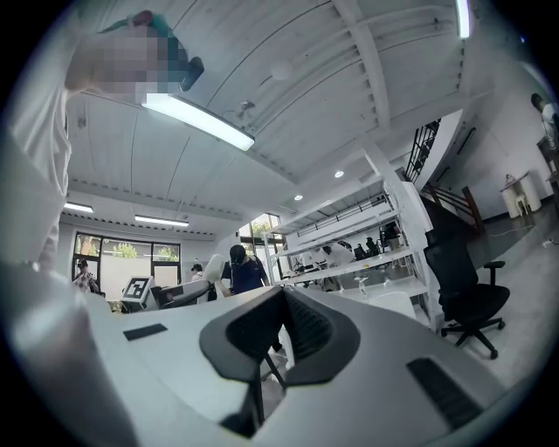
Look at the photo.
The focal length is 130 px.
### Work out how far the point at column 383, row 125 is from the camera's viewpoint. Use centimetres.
150.8 cm.

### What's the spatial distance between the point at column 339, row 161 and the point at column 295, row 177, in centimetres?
90.6 cm.

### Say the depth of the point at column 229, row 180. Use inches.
90.7 in.

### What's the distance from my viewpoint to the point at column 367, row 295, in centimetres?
131.4 cm.

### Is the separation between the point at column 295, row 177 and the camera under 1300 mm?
No.

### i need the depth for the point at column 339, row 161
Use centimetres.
203.7 cm.

